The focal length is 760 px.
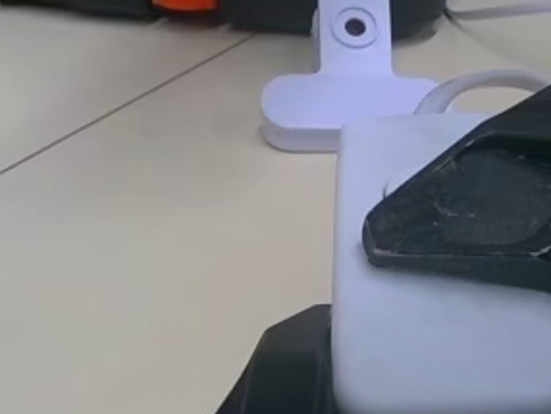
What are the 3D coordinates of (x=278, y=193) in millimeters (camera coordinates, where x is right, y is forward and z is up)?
(2, 275, 5)

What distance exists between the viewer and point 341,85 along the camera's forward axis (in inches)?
11.82

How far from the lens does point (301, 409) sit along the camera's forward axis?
0.227 ft

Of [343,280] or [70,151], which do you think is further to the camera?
[70,151]

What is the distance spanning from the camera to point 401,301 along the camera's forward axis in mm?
77

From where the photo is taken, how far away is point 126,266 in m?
0.240

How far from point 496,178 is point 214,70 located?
0.927 feet

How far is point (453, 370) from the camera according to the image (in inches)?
2.80

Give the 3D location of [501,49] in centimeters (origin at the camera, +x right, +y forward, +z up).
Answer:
(11.5, 38.1, 8.1)

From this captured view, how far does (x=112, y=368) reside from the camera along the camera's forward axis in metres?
0.206

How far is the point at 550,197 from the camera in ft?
0.258

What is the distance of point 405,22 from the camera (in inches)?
14.95

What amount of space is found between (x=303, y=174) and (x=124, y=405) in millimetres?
121

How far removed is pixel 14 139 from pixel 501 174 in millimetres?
253

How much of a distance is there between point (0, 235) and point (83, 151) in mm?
54

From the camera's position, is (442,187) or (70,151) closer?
(442,187)

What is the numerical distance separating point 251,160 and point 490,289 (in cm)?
22.1

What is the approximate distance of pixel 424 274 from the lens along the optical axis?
3.08 inches

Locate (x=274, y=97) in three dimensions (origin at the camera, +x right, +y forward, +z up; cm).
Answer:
(0.0, 29.3, 4.1)

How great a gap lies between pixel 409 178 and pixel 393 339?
2.2 centimetres
